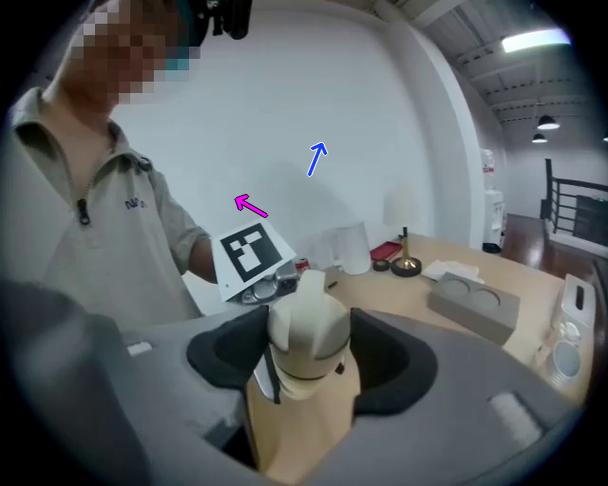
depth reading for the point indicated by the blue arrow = 23in
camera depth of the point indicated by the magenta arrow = 22in
